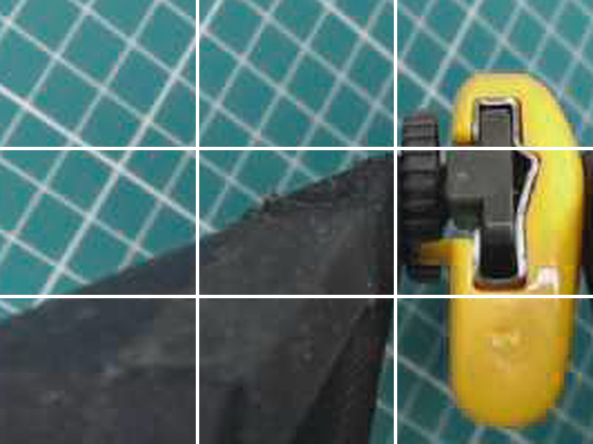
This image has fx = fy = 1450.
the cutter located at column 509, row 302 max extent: 4 cm
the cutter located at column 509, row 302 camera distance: 14 cm
